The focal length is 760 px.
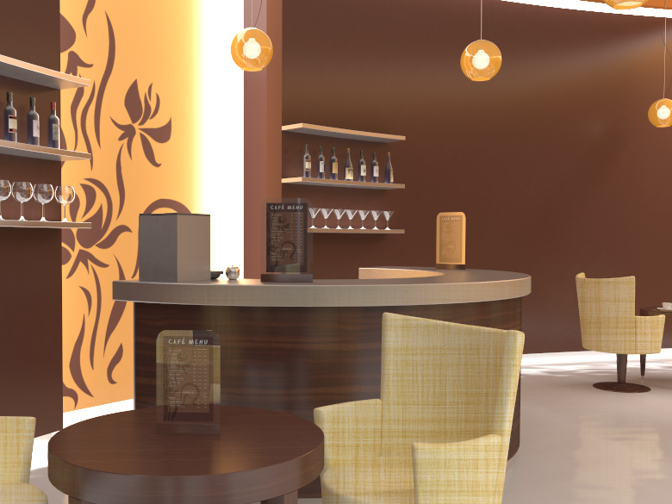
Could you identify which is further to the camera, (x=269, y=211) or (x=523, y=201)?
(x=523, y=201)

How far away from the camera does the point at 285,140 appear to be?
6.54 m

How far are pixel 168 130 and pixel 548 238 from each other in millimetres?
4252

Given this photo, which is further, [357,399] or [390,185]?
[390,185]

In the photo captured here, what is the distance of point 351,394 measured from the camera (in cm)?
361

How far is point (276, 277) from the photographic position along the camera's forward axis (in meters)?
3.76

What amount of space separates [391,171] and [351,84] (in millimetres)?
872

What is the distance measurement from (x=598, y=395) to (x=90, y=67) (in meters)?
4.94

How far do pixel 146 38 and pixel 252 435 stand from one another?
4676 millimetres

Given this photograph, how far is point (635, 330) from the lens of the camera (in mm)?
6602

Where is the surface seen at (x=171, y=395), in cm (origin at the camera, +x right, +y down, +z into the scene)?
(-53, 46, 245)

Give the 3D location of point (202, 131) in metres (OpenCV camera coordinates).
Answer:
(-1.19, -1.08, 6.80)

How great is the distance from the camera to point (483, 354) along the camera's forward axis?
9.33 feet

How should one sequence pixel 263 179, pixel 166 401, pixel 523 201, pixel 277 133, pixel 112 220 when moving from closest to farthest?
pixel 166 401
pixel 112 220
pixel 277 133
pixel 263 179
pixel 523 201

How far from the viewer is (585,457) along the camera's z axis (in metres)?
4.69

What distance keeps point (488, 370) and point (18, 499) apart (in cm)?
167

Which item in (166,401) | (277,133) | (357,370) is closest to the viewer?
(166,401)

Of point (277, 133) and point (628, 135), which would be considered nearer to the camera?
point (277, 133)

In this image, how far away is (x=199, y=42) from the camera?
6751 mm

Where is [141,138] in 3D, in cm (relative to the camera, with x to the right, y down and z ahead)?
(-160, -94, 623)

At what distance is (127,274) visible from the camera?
6119 mm

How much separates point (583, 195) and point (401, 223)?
2.31 meters

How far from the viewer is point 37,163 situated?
14.9 ft
